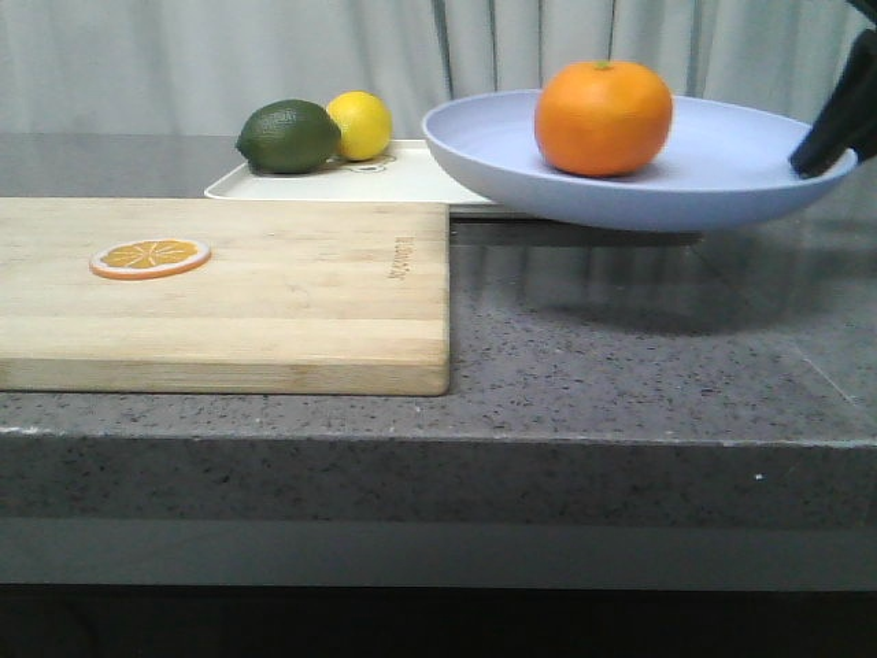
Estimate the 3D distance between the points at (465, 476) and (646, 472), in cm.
6.6
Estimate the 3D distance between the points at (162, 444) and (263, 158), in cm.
39.7
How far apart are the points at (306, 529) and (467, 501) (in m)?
0.076
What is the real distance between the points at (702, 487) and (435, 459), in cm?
9.9
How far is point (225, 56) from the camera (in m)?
0.816
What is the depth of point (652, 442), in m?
0.242
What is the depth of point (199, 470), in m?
0.249
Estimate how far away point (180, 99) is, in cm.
83.5
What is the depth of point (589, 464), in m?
0.245
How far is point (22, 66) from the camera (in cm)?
81.2
